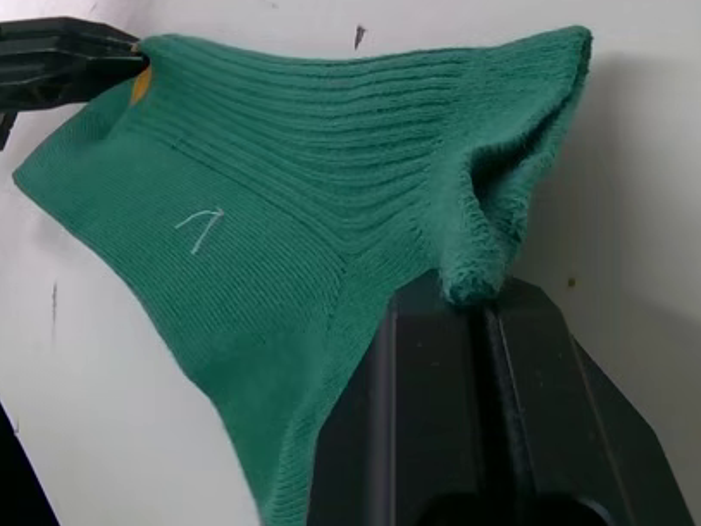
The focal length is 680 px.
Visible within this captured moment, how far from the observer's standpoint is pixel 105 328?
0.708 feet

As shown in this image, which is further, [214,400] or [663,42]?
[214,400]

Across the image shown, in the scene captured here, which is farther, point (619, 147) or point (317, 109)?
point (317, 109)

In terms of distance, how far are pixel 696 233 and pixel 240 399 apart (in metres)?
0.100

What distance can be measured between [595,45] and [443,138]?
0.107 feet

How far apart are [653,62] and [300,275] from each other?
0.273ft

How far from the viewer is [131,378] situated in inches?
7.80

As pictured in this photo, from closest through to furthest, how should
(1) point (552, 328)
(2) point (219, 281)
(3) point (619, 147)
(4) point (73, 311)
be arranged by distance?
(1) point (552, 328) → (3) point (619, 147) → (2) point (219, 281) → (4) point (73, 311)

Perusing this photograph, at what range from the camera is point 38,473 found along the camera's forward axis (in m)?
0.223

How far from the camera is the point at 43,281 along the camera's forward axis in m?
0.257

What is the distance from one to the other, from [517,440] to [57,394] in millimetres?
201

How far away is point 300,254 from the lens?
153mm

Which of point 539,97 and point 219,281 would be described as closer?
point 539,97

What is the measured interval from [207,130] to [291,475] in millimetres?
106

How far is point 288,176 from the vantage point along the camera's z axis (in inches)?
6.43

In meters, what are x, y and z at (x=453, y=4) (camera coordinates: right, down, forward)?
(0.023, -0.059, 0.149)

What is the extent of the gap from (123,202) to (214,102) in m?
0.042

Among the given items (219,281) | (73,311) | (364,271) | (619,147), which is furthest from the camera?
(73,311)

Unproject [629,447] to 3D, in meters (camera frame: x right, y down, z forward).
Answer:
(0.026, 0.017, 0.063)

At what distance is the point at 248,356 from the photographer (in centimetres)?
15.5

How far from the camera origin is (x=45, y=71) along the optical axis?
240 mm

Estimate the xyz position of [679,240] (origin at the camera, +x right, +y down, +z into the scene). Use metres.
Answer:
(0.052, -0.003, 0.102)

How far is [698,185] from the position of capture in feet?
0.336
